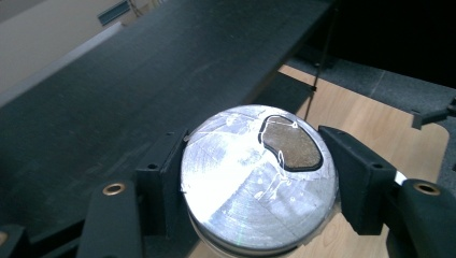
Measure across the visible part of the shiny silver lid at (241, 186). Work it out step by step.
Actual size ≈ 5.4 cm
Opposite edges: (187, 205), (329, 156)
Apparent size = √((329 - 187)² + (205 - 156)²) = 150 px
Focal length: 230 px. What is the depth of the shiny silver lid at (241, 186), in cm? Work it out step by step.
Depth = focal length × actual size / apparent size = 230 × 5.4 / 150 = 8.3 cm
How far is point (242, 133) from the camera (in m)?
0.092
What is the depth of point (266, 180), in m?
0.080
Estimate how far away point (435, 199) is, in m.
0.060
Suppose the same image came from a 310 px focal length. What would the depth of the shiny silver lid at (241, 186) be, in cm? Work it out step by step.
Depth = focal length × actual size / apparent size = 310 × 5.4 / 150 = 11.2 cm
